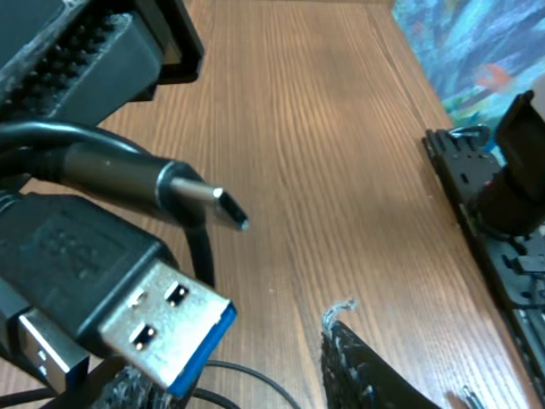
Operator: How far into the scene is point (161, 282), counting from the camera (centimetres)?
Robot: 6.2 centimetres.
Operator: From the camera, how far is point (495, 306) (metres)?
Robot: 0.381 metres.
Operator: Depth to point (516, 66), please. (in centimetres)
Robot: 93.2 centimetres.
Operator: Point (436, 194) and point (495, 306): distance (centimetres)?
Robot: 14.2 centimetres.
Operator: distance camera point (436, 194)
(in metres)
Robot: 0.463 metres.
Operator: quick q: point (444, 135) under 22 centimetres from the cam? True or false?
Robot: False.
